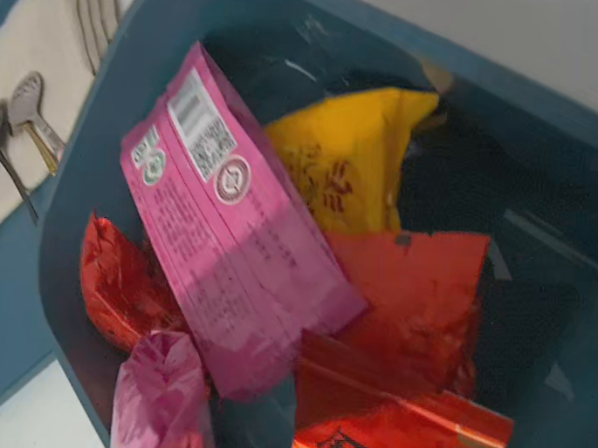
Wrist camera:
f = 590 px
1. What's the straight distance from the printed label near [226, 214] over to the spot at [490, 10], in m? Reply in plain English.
As the crow flies, the printed label near [226, 214] to the spot at [490, 10] is 0.109 meters.
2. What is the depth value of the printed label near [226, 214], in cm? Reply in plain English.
Seen from the camera, the printed label near [226, 214] lies at a depth of 21.0 centimeters.
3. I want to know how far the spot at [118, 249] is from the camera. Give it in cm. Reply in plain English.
Looking through the camera, the spot at [118, 249] is about 24.3 centimeters away.
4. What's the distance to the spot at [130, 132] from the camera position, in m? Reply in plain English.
The spot at [130, 132] sits 0.257 meters from the camera.
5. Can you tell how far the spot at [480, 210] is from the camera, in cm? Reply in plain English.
The z-distance from the camera to the spot at [480, 210] is 22.4 centimeters.
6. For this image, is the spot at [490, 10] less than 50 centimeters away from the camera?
Yes.
